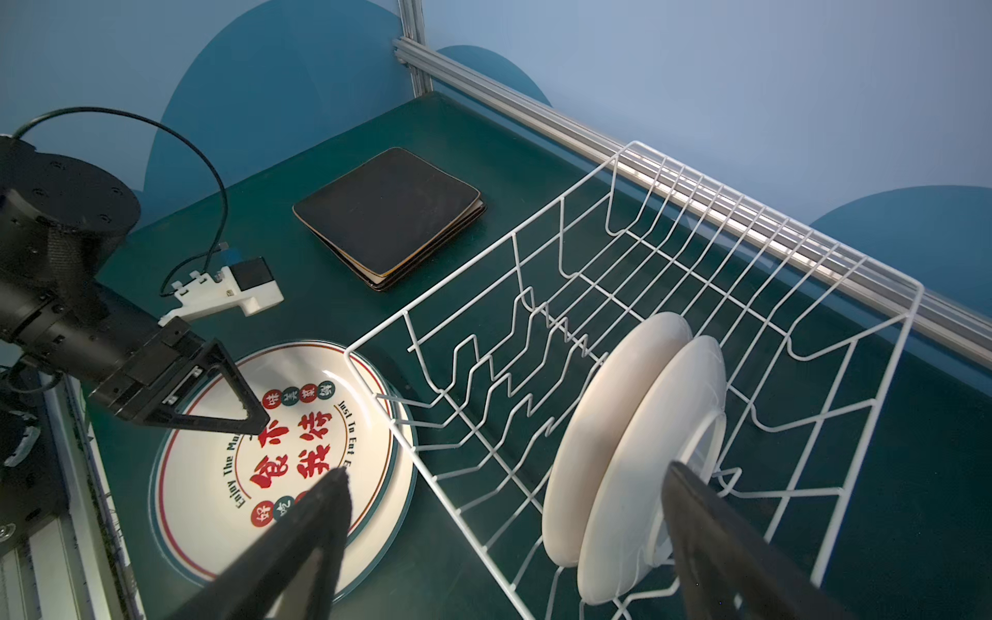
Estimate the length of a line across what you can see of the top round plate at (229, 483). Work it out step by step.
True span ≈ 22.6 cm
Opposite edges: (160, 455), (393, 470)
Apparent span = sqrt((393 - 160)^2 + (470 - 455)^2) = 233 px
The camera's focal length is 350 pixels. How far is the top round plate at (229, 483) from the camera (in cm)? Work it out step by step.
Depth = focal length * true span / apparent span = 350 * 22.6 / 233 = 33.9 cm
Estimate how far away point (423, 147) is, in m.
0.670
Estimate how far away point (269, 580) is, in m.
0.068
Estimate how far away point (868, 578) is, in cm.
30.2
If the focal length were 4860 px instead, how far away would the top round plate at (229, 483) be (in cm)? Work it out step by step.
Depth = focal length * true span / apparent span = 4860 * 22.6 / 233 = 471.4 cm
